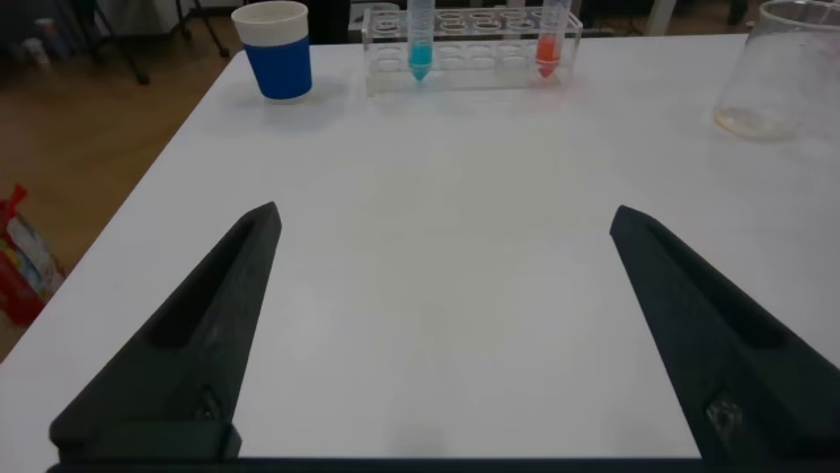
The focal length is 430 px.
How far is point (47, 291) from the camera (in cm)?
111.4
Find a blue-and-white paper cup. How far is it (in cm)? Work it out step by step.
Position in the image: (272, 26)
Opposite edges: (247, 52), (309, 48)
Size in the image = √((309 - 247)² + (52 - 48)²) = 62 px
Actual size ≈ 6.4 cm
Distance = focal length · actual size / size in the image = 430 · 6.4 / 62 = 44.4 cm
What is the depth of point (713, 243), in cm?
31.4
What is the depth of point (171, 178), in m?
0.38
